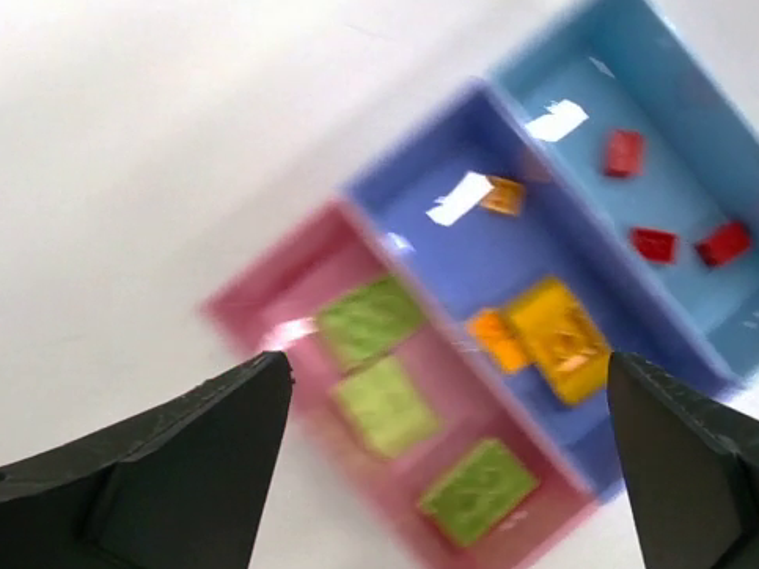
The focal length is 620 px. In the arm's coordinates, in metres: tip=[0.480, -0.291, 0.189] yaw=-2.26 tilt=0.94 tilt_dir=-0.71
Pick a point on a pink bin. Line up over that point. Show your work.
Pink bin: at (256, 299)
Going straight down, the gripper lands at: (447, 344)
Error right in the image: about -0.089 m
Error up in the image: about 0.023 m
Image right, in the arm's axes = (cos(yaw), sin(yaw)) = (cos(-2.26), sin(-2.26)) = (-0.636, -0.772)
Image up, in the arm's axes = (-sin(yaw), cos(yaw)) = (0.772, -0.636)
Move = error right * image right + error up * image up = -0.089 * (-0.636, -0.772) + 0.023 * (0.772, -0.636) = (0.074, 0.054) m
New position = tip + move = (0.480, -0.291) + (0.074, 0.054) = (0.554, -0.237) m
Length of the move = sqrt(0.074^2 + 0.054^2) = 0.092 m
Lined up already (within 0.02 m)? 0.092 >= 0.02, so no
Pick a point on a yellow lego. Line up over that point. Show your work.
Yellow lego: at (558, 337)
Going straight down, the gripper lands at: (447, 344)
Error right in the image: about 0.055 m
Error up in the image: about 0.004 m
Image right, in the arm's axes = (cos(yaw), sin(yaw)) = (cos(-2.26), sin(-2.26)) = (-0.636, -0.772)
Image up, in the arm's axes = (-sin(yaw), cos(yaw)) = (0.772, -0.636)
Move = error right * image right + error up * image up = 0.055 * (-0.636, -0.772) + 0.004 * (0.772, -0.636) = (-0.032, -0.045) m
New position = tip + move = (0.480, -0.291) + (-0.032, -0.045) = (0.448, -0.336) m
Length of the move = sqrt((-0.032)^2 + (-0.045)^2) = 0.055 m
Lined up already (within 0.02 m)? 0.055 >= 0.02, so no
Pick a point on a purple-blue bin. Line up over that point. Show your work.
Purple-blue bin: at (566, 250)
Going straight down, the gripper lands at: (447, 344)
Error right in the image: about 0.062 m
Error up in the image: about 0.049 m
Image right, in the arm's axes = (cos(yaw), sin(yaw)) = (cos(-2.26), sin(-2.26)) = (-0.636, -0.772)
Image up, in the arm's axes = (-sin(yaw), cos(yaw)) = (0.772, -0.636)
Move = error right * image right + error up * image up = 0.062 * (-0.636, -0.772) + 0.049 * (0.772, -0.636) = (-0.002, -0.079) m
New position = tip + move = (0.480, -0.291) + (-0.002, -0.079) = (0.478, -0.370) m
Length of the move = sqrt((-0.002)^2 + (-0.079)^2) = 0.079 m
Lined up already (within 0.02 m)? 0.079 >= 0.02, so no
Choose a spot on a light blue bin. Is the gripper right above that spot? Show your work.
Light blue bin: at (684, 179)
Going straight down, the gripper lands at: (447, 344)
Error right in the image: about 0.124 m
Error up in the image: about 0.085 m
Image right, in the arm's axes = (cos(yaw), sin(yaw)) = (cos(-2.26), sin(-2.26)) = (-0.636, -0.772)
Image up, in the arm's axes = (-sin(yaw), cos(yaw)) = (0.772, -0.636)
Move = error right * image right + error up * image up = 0.124 * (-0.636, -0.772) + 0.085 * (0.772, -0.636) = (-0.013, -0.150) m
New position = tip + move = (0.480, -0.291) + (-0.013, -0.150) = (0.467, -0.441) m
Length of the move = sqrt((-0.013)^2 + (-0.150)^2) = 0.151 m
Lined up (within 0.02 m)? 0.151 >= 0.02, so no
